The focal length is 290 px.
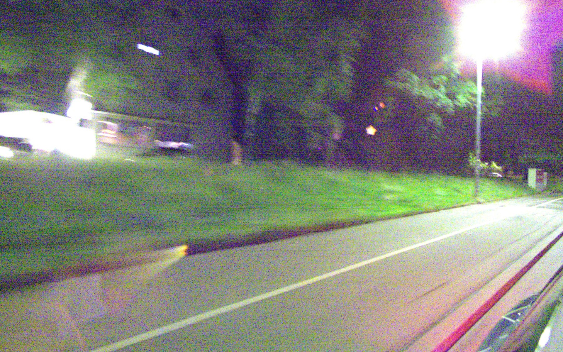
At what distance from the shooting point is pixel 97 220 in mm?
4770

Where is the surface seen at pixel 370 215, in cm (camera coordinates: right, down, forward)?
(254, 113, 794)

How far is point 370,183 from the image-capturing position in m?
12.0

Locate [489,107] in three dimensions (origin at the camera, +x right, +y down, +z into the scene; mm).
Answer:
(13983, -4121, 19254)

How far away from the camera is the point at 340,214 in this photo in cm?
710

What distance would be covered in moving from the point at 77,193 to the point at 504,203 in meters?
16.7

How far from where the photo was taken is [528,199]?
15.8 metres

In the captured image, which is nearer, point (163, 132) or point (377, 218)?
point (377, 218)

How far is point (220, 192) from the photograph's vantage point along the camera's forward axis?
7.59 meters

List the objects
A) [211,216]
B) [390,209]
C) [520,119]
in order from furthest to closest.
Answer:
[520,119] > [390,209] > [211,216]

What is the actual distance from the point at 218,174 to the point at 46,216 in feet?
15.3

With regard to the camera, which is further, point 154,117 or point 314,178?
point 154,117

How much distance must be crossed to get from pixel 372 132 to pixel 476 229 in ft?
49.5

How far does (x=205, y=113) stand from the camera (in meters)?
21.8

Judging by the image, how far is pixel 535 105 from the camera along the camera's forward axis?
24.2 m

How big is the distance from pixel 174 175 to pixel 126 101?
517 inches

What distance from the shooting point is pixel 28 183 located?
576cm

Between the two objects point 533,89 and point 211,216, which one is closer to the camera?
point 211,216

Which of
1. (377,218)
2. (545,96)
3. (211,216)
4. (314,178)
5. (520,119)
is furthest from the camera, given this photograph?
(545,96)

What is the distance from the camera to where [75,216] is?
15.8 feet

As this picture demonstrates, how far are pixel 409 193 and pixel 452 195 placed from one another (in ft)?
10.6

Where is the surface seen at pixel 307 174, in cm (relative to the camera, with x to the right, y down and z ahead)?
(111, 9, 1107)

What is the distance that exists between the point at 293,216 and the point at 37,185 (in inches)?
217
